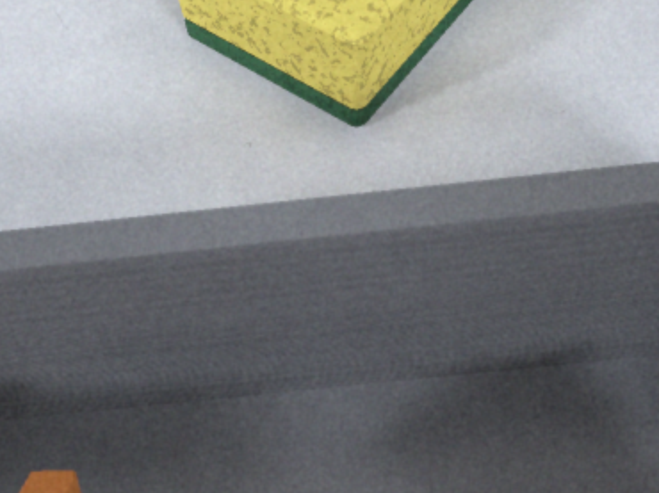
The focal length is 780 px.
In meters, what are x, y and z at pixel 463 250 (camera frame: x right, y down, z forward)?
(0.020, 0.001, 0.119)

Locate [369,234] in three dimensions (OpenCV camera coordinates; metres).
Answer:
(0.006, -0.002, 0.112)

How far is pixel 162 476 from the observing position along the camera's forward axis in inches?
6.25

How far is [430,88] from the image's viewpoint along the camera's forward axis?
8.31 inches

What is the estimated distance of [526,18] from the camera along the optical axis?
0.222 meters

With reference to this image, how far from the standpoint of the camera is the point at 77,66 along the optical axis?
0.221 m

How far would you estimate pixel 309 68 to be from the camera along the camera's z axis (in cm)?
19.7

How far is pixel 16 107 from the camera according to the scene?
0.214 m

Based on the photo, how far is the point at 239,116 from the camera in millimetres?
209

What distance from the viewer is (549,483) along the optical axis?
0.155 meters

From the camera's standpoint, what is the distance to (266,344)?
0.470ft
